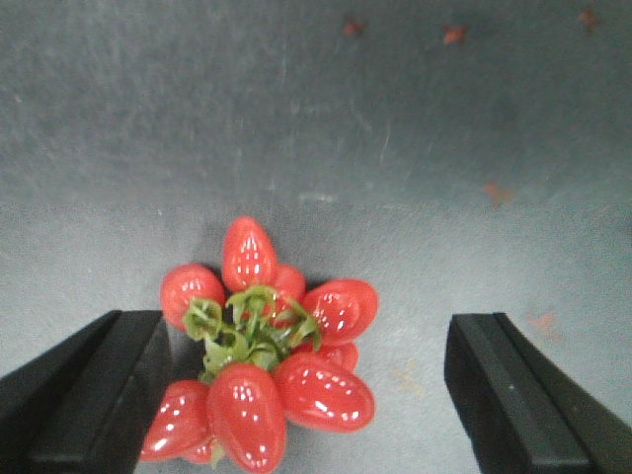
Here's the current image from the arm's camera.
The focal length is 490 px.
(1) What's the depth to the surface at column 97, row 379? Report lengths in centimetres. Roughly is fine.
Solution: 9cm
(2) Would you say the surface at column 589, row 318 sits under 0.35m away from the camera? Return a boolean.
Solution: True
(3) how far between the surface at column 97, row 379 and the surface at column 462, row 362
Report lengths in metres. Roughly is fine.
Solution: 0.07m
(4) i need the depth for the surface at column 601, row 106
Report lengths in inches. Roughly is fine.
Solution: 10in
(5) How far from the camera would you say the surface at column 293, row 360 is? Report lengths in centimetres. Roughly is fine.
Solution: 15cm
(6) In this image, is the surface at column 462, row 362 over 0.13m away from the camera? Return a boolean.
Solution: False
